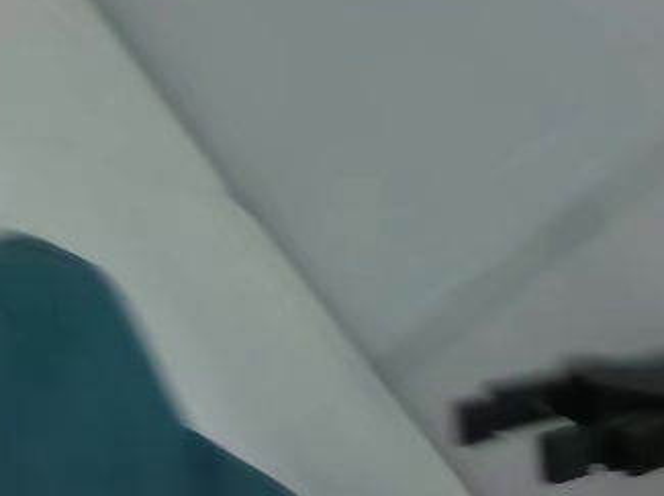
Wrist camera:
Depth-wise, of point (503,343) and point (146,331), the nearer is point (146,331).
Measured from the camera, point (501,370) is 875 mm away.
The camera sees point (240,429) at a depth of 623 mm.
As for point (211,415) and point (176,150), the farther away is point (176,150).
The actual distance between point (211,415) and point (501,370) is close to 320 mm.
